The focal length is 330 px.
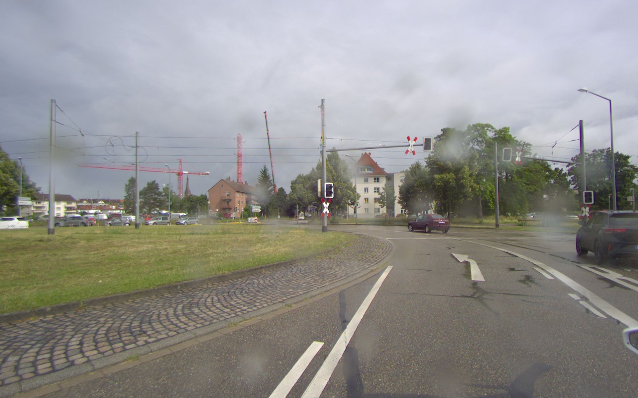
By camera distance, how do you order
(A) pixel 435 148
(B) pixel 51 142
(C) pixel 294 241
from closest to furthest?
(C) pixel 294 241, (B) pixel 51 142, (A) pixel 435 148

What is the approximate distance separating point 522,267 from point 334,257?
4.93m

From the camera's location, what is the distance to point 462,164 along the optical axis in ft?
122

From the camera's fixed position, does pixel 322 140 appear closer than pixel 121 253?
No

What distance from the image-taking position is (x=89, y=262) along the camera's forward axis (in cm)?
773

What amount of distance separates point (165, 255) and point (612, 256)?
11.8 m

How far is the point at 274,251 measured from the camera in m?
9.58

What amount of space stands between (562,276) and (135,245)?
12174 mm

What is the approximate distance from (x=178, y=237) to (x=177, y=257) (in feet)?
18.3

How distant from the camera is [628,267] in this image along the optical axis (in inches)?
329

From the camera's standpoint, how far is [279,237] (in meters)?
14.4

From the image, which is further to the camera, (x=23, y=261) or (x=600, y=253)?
(x=600, y=253)

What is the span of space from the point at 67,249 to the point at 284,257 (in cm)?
677

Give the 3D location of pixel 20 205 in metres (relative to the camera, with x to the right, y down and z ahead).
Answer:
(-52.40, 0.75, 57.03)

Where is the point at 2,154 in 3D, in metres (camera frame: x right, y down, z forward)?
(-56.44, -7.94, 57.96)

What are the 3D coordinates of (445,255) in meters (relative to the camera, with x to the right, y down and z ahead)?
(3.90, 1.65, 10.25)

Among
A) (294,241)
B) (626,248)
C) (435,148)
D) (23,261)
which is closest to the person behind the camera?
(23,261)

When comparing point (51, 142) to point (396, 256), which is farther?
point (51, 142)

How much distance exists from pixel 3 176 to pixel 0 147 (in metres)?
7.32

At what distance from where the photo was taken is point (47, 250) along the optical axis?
9.40m

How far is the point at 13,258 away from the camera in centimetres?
812

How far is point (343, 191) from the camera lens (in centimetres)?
5168

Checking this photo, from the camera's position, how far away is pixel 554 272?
7.78 metres
